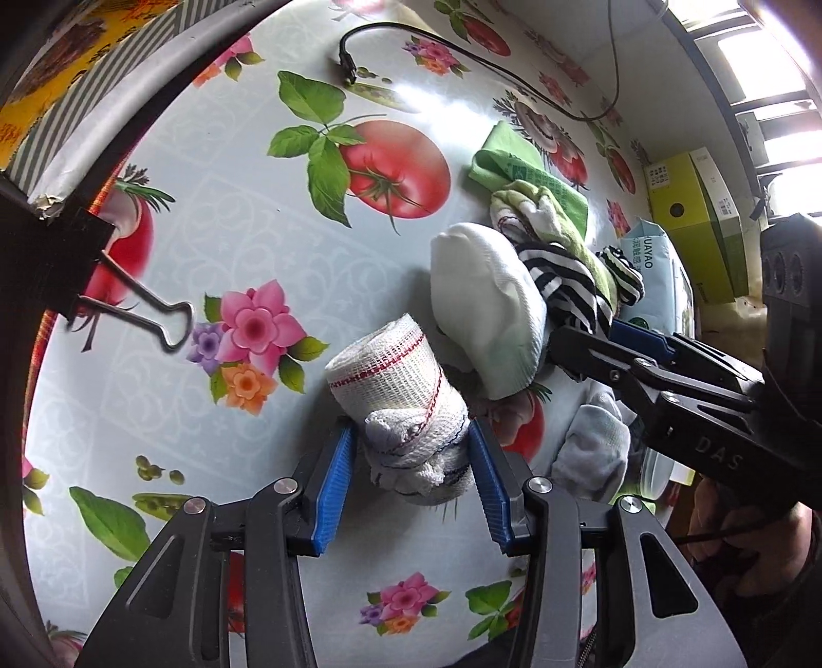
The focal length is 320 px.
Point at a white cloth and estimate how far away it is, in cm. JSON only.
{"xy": [489, 307], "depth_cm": 12.7}
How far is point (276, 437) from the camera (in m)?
0.127
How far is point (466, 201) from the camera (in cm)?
17.6
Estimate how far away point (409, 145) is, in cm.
16.1
